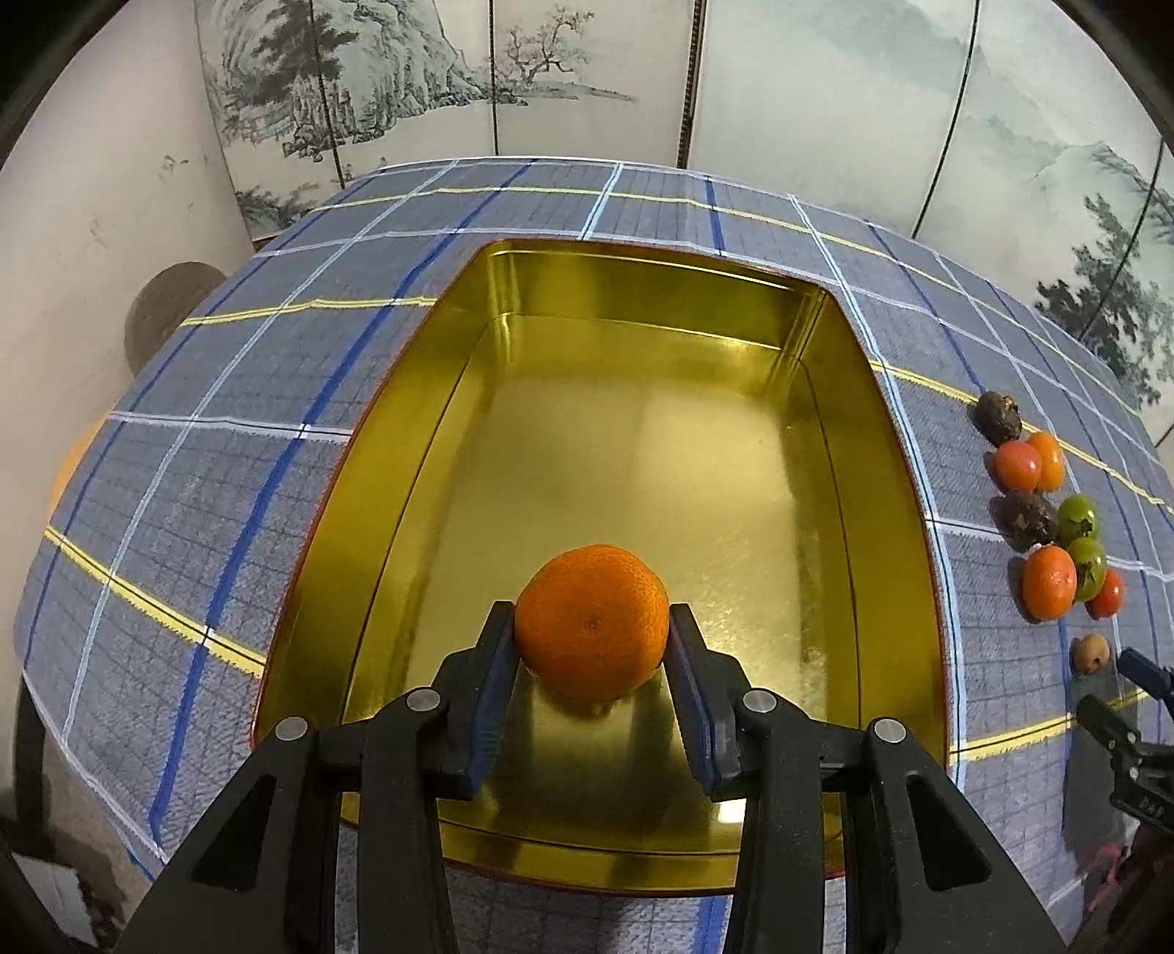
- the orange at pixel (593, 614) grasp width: 3.8 cm
